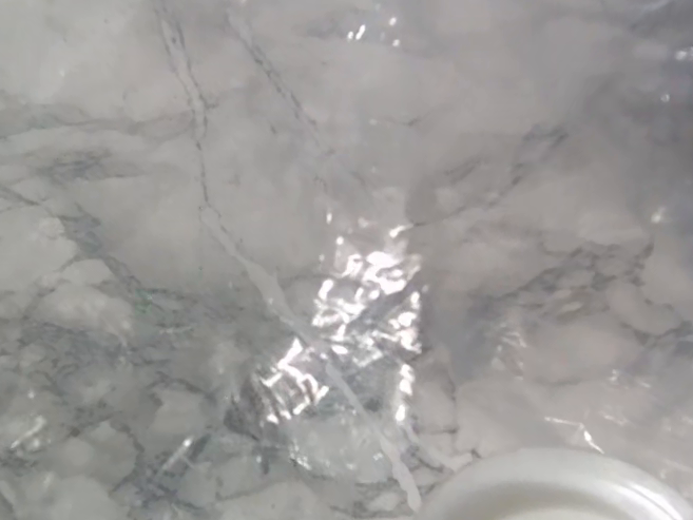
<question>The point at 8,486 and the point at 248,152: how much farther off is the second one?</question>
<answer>67 millimetres</answer>
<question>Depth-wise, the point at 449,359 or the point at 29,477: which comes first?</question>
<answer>the point at 29,477</answer>
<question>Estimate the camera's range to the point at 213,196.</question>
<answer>262 millimetres</answer>
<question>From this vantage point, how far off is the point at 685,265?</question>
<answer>279 millimetres</answer>
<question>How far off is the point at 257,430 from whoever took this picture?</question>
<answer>228 millimetres</answer>
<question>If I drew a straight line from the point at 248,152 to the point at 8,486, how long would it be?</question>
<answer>143 millimetres</answer>
